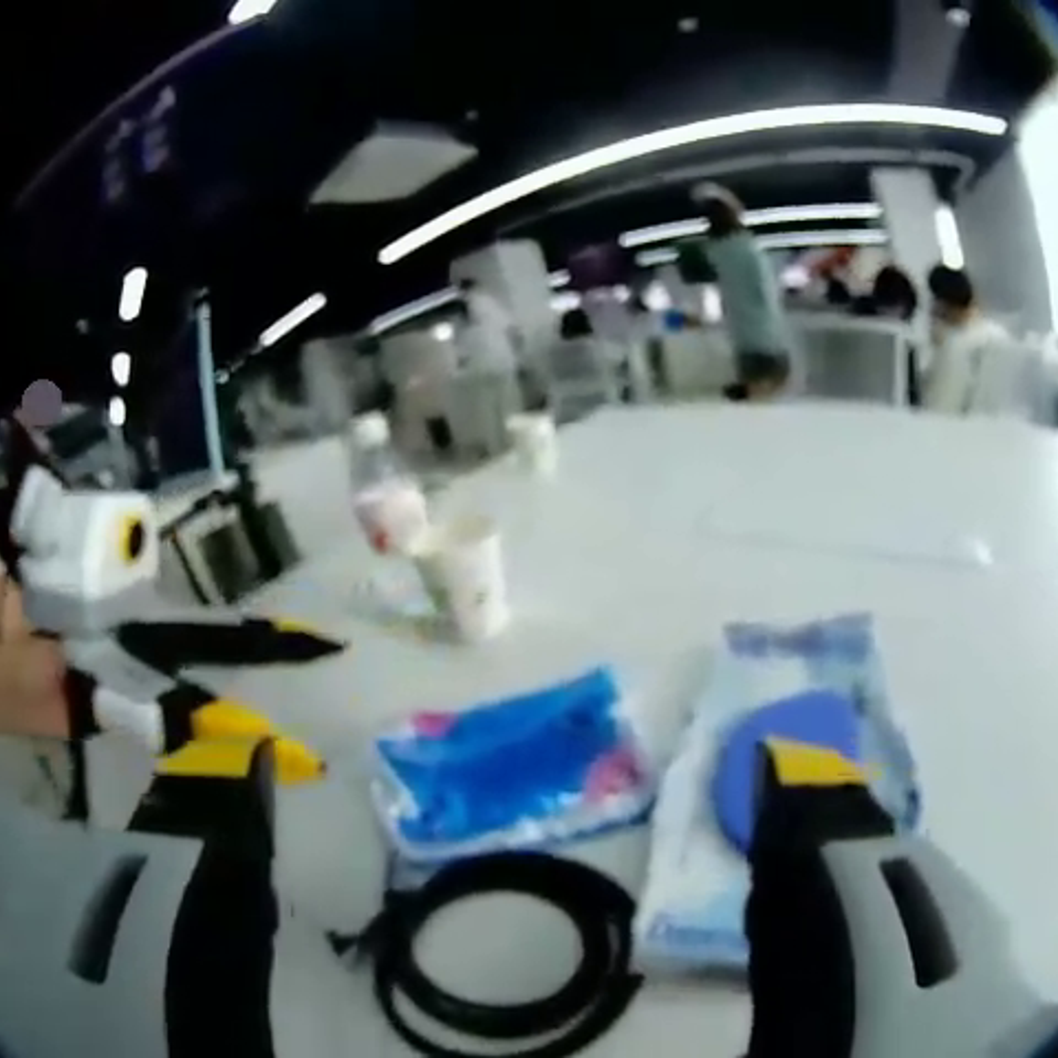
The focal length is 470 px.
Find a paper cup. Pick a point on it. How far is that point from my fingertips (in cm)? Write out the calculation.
Where the fingertips would meet: pixel (542, 729), depth ≈ 12.8 cm
Paper cup: pixel (457, 556), depth ≈ 32.1 cm
Ahead = object depth - fingertip depth = 32.1 - 12.8 = 19.3 cm
Right of the fingertips ≈ -4.3 cm
Down from the fingertips ≈ -4.3 cm
Distance = sqrt(ahead^2 + right^2 + down^2) = sqrt(19.3^2 + (-4.3)^2 + (-4.3)^2) = 20.2 cm
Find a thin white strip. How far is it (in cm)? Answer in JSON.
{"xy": [311, 303], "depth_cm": 445.1}
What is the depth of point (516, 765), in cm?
21.2
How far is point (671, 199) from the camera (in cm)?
400.5
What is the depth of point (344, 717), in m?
0.302
